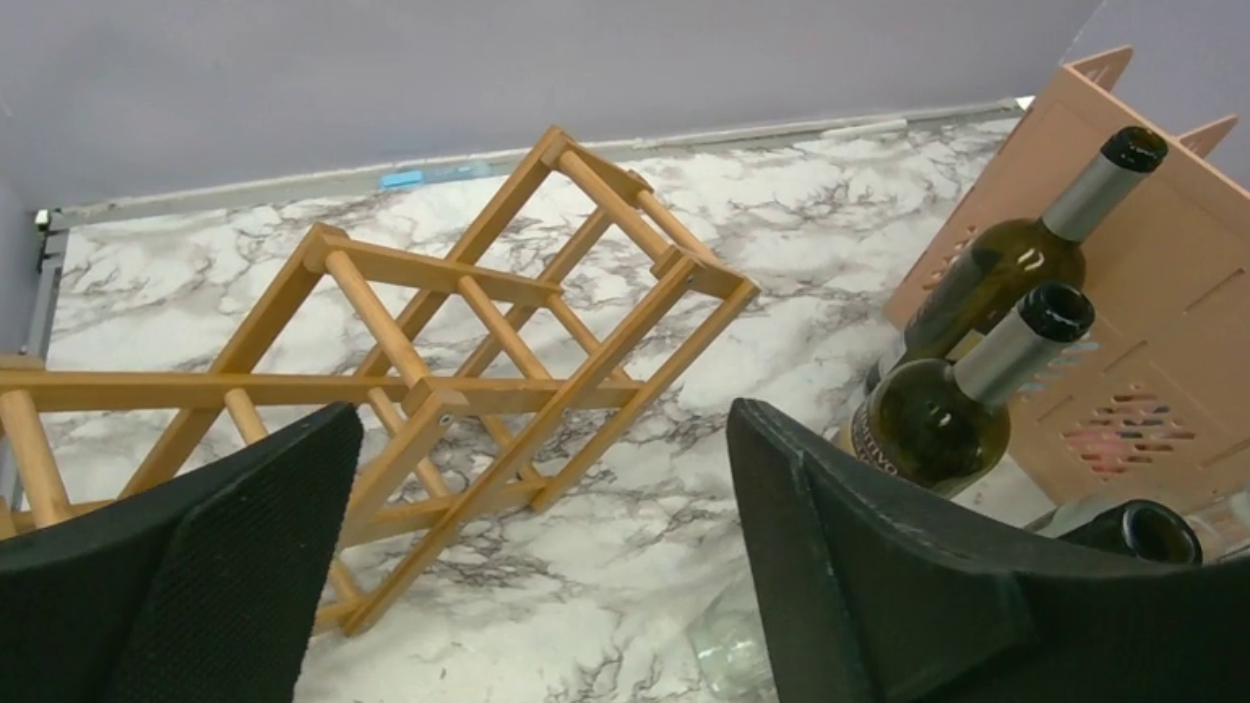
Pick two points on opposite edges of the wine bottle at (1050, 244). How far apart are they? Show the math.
Actual span ≈ 27.5 cm
Opposite edges: (864, 383), (1158, 165)
Span in the image = √((1158 - 864)² + (383 - 165)²) = 366 px
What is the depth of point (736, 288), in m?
0.463
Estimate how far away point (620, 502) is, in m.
0.546
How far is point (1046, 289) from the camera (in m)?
0.315
